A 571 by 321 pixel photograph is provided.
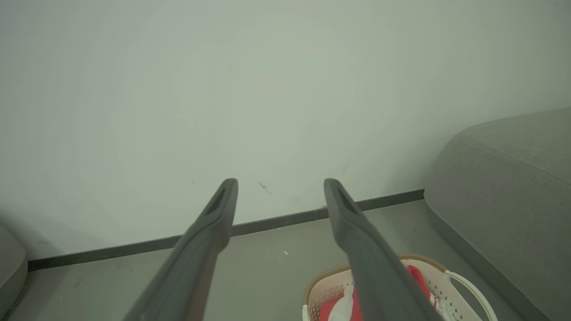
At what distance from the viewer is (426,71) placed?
0.534 m

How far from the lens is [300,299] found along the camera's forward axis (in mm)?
514

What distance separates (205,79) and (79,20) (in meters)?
0.255

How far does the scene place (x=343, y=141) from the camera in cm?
60.2

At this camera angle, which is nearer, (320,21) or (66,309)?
(320,21)

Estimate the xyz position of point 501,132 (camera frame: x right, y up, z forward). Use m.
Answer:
(0.452, 0.081, 0.439)

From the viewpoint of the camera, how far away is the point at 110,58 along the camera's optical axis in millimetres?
422

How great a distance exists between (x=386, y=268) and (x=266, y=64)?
0.496 m

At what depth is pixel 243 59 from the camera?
0.463m

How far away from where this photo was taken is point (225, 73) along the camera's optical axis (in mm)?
471

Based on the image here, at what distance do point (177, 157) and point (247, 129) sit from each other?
0.650 ft

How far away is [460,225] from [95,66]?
869 mm

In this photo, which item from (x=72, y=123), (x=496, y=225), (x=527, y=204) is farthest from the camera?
(x=72, y=123)

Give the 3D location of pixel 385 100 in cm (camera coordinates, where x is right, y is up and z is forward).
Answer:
(25.4, 18.1, 55.9)

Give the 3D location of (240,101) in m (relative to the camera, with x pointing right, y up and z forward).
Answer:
(-0.112, 0.161, 0.507)

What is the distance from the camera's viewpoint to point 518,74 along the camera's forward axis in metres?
0.571

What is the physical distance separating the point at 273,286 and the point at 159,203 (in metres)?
0.393

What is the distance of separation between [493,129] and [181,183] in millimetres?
763

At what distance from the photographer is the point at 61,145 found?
1.610ft

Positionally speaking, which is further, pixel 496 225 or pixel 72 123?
pixel 72 123

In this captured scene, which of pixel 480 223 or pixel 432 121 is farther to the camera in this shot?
pixel 432 121

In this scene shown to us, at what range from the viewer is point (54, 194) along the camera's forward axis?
54.9 cm

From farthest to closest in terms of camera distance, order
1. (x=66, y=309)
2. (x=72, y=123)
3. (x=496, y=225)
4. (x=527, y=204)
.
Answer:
1. (x=66, y=309)
2. (x=72, y=123)
3. (x=496, y=225)
4. (x=527, y=204)
